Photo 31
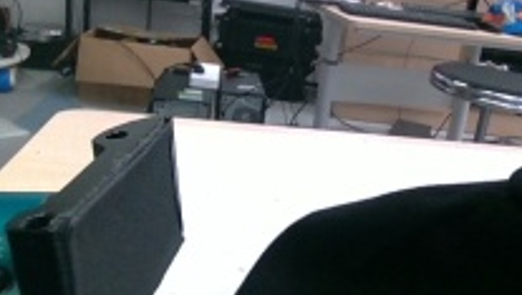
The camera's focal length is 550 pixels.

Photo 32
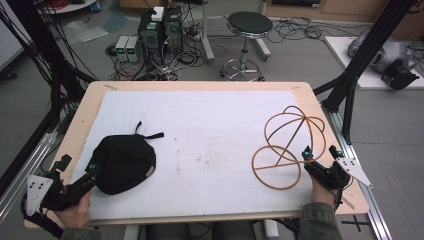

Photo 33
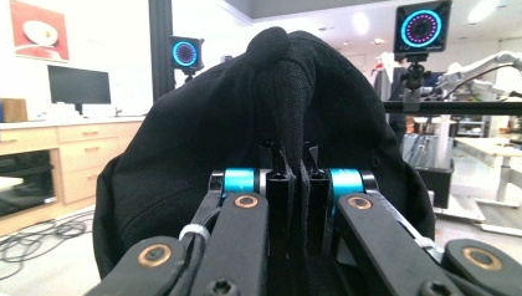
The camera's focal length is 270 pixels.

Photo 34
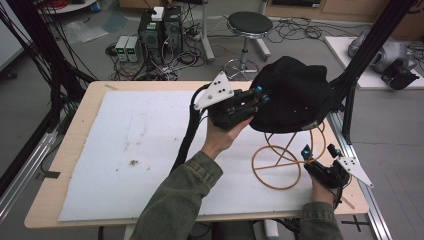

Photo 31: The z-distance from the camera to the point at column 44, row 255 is 7.0 centimeters.
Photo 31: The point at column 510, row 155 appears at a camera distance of 53.1 centimeters.
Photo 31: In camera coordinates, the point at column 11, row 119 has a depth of 234.7 centimeters.
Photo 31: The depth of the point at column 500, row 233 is 14.8 centimeters.
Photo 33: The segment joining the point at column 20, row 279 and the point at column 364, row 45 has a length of 571.3 centimeters.
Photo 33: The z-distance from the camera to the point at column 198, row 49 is 110.1 centimeters.
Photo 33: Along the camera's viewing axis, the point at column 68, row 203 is 249.3 centimeters out.
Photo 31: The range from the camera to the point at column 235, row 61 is 300.6 centimeters.
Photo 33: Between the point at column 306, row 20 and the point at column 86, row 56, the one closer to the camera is the point at column 86, row 56.
